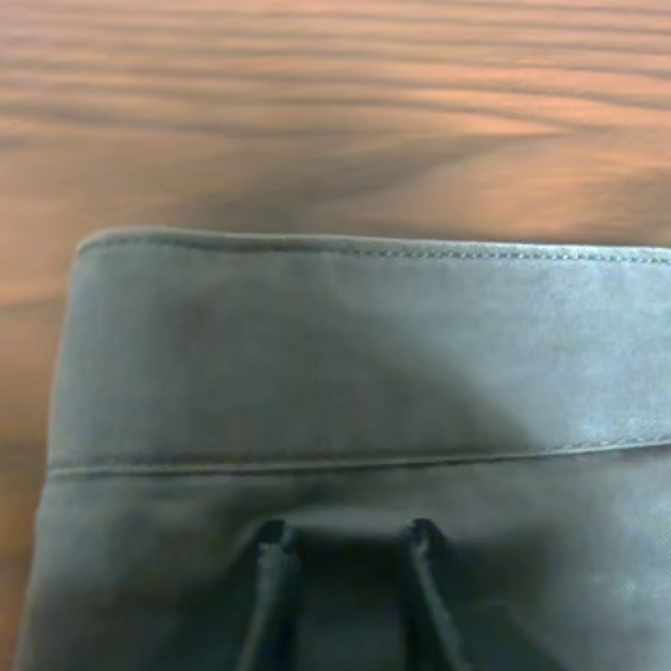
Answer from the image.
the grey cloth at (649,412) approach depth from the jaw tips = 31 millimetres
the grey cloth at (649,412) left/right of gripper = Right
